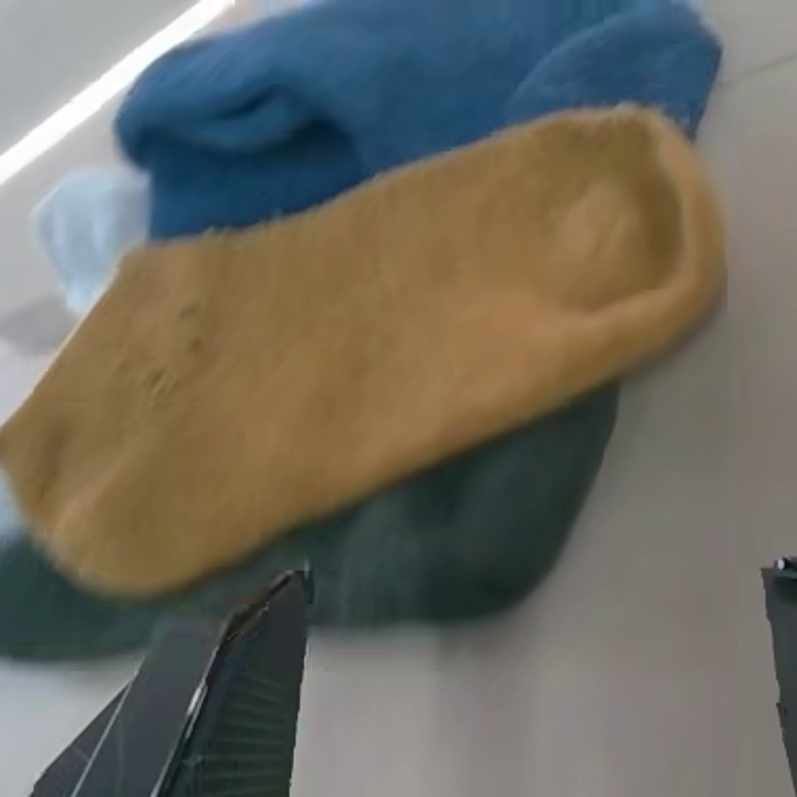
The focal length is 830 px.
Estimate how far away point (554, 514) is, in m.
0.16
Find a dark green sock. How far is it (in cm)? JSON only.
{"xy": [454, 544], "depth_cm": 16.0}
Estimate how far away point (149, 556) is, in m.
0.19
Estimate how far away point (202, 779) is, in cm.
6.5
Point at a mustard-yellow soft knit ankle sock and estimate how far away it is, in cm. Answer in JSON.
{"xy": [256, 376], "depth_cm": 19.3}
